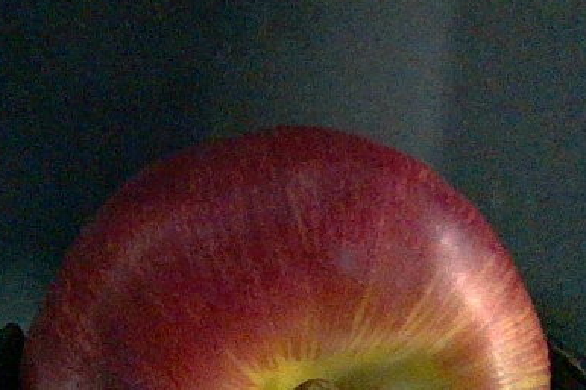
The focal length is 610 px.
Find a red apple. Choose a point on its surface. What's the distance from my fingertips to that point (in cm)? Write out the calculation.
Where the fingertips would meet: at (272, 351), depth ≈ 10.0 cm
Red apple: at (286, 367), depth ≈ 7.2 cm
Ahead = object depth − fingertip depth = 7.2 − 10.0 = -2.8 cm
Right of the fingertips ≈ -0.1 cm
Down from the fingertips ≈ -0.4 cm
Total distance = √(ahead² + right² + down²) = √((-2.8)² + (-0.1)² + (-0.4)²) = 2.8 cm
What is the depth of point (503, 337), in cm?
7.7
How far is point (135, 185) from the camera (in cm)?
8.2
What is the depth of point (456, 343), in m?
0.075
